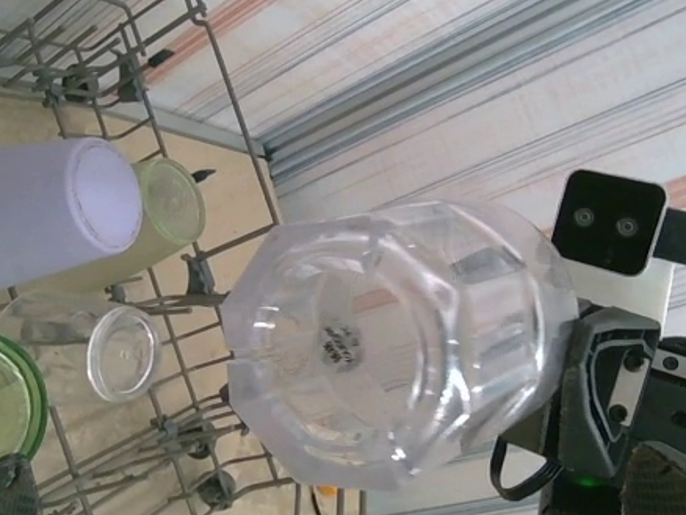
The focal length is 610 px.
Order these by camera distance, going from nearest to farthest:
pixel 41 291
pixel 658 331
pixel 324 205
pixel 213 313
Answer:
pixel 658 331 < pixel 41 291 < pixel 213 313 < pixel 324 205

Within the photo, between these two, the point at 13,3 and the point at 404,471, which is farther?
the point at 13,3

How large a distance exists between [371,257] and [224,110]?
67.1 centimetres

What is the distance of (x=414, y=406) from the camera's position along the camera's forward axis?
0.136 metres

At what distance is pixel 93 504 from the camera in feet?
1.394

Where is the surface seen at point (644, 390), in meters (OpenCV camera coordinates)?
(0.119, 0.053, 0.243)

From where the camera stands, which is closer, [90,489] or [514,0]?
[90,489]

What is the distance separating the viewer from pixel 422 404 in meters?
0.135

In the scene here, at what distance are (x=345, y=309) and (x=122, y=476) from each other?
398 millimetres

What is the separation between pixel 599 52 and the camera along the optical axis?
0.732 meters

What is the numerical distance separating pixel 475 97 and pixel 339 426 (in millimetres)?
717

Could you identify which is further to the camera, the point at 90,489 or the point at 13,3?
the point at 13,3

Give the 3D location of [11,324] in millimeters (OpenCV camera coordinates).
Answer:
(-204, 41, 365)

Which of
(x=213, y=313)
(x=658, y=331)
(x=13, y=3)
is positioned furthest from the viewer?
(x=213, y=313)

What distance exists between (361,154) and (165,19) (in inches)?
14.44

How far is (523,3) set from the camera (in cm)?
72.9

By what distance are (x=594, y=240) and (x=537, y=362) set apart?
118 mm

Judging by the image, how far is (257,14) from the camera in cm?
59.4

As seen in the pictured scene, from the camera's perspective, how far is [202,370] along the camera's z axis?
579 millimetres

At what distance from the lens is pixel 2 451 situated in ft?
0.711

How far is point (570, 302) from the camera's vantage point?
0.664 ft

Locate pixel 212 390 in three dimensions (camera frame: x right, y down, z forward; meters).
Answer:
(-0.127, 0.129, 0.584)

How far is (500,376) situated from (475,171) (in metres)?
0.665
